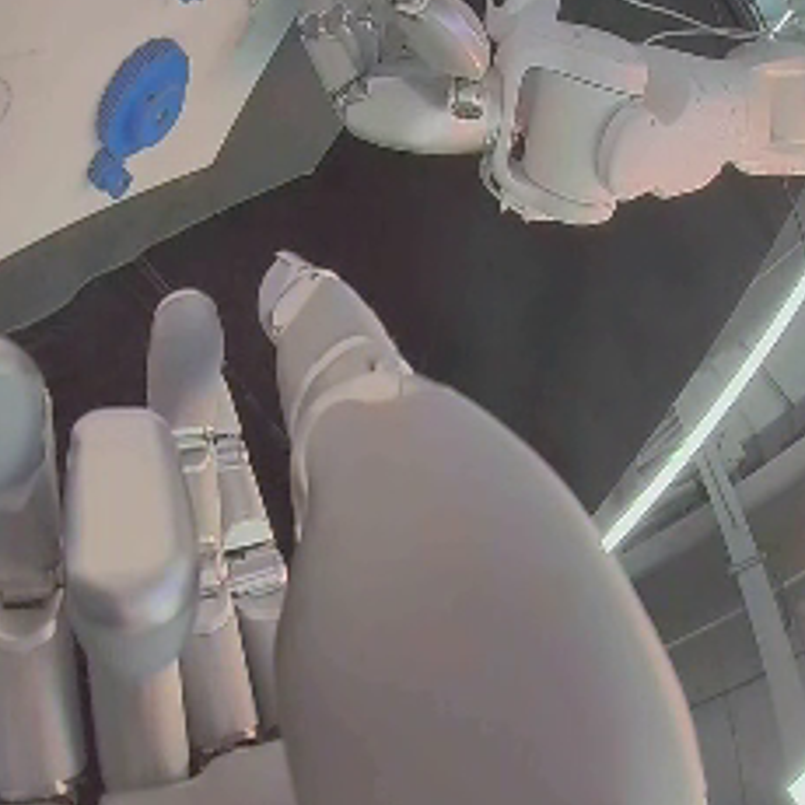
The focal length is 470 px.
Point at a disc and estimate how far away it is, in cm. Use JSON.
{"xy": [145, 92], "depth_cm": 20.7}
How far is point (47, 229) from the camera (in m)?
0.241
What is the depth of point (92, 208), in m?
0.272
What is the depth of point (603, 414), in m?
1.221
